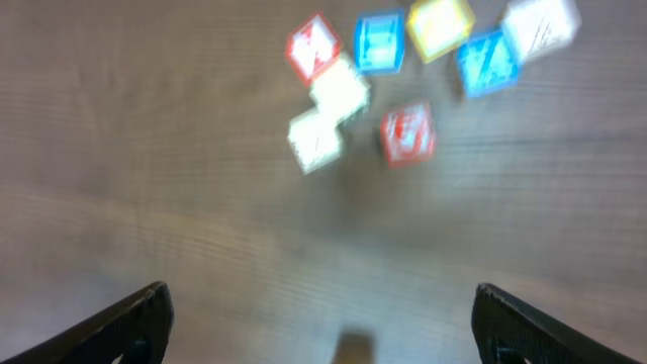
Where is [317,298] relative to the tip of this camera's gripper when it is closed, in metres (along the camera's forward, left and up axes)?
(0.171, 0.002, -0.061)

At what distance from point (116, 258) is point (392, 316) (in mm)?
265

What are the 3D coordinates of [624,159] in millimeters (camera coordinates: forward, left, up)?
(203, -190, 13)

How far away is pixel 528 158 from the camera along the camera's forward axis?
0.22 meters

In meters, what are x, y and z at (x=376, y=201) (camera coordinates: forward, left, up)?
(0.247, -0.042, -0.016)

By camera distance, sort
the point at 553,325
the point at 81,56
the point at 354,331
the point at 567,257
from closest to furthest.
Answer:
the point at 553,325
the point at 567,257
the point at 354,331
the point at 81,56

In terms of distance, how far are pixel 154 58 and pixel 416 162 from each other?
24.1cm

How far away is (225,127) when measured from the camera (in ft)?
0.90

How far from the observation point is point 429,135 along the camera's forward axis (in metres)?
0.20

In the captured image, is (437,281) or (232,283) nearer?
(437,281)

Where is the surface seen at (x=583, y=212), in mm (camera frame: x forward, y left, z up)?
(212, -172, -21)

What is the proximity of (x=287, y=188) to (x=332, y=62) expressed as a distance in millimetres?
103

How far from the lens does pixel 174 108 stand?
0.29 meters

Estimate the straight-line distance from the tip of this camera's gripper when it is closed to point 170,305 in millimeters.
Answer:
44

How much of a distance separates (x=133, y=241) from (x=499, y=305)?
0.32 metres

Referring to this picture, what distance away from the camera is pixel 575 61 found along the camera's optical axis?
0.20 metres

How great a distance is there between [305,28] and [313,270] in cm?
18.1

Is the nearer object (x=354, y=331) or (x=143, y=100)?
(x=354, y=331)

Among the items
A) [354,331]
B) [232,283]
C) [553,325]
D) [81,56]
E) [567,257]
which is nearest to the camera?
[553,325]

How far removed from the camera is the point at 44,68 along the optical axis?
32.1cm

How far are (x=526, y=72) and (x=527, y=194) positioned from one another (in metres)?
0.08

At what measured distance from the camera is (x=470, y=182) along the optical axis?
228mm

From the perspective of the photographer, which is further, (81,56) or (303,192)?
(81,56)

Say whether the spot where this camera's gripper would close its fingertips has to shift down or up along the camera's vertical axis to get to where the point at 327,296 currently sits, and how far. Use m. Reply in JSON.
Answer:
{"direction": "down", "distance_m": 0.059}

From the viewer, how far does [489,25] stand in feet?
0.71

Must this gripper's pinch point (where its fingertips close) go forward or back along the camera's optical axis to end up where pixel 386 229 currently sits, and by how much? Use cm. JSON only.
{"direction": "forward", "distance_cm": 15.2}

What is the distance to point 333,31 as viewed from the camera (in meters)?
0.24
